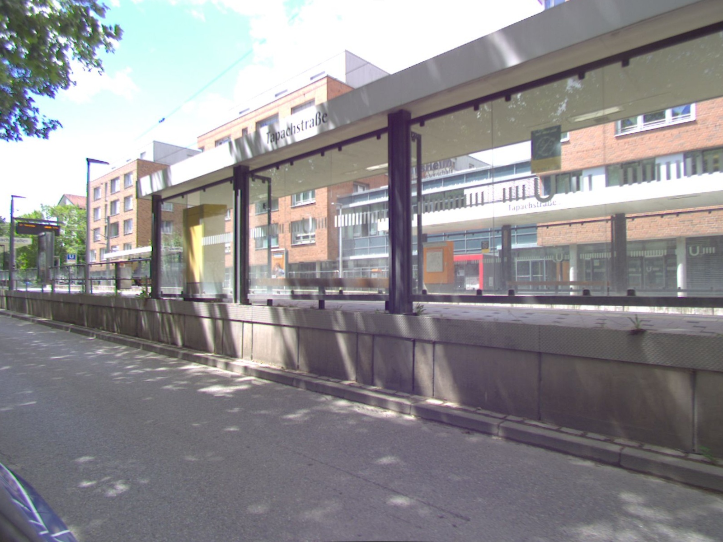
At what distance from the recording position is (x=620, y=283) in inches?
150

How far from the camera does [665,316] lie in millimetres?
4739

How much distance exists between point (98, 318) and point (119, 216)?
50.8 m

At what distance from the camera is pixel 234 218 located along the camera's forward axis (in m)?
7.92

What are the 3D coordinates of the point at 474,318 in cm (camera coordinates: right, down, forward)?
(127, 51, 498)

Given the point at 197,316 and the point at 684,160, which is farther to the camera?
the point at 197,316

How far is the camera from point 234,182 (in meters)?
9.03

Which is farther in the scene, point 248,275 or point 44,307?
point 44,307

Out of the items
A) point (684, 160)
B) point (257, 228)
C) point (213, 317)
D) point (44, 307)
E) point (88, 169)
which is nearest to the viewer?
point (684, 160)

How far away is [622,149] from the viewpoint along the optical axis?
389cm

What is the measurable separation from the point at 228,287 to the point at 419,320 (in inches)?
173

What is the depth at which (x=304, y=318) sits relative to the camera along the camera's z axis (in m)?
6.44

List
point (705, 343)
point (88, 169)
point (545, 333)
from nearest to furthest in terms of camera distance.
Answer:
point (705, 343) < point (545, 333) < point (88, 169)

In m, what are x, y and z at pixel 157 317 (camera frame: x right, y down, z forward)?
(-4.39, 0.98, 9.91)

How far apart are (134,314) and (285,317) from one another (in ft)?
19.0

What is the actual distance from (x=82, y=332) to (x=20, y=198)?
13.2 meters

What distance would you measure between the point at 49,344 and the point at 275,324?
7.17 meters

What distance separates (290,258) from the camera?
22.8 ft

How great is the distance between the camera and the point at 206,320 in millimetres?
8385

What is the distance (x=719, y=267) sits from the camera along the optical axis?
10.9 ft

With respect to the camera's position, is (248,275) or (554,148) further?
(248,275)

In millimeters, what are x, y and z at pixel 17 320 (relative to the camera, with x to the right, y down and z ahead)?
(-12908, 1780, 17555)

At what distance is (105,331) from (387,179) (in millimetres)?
9882
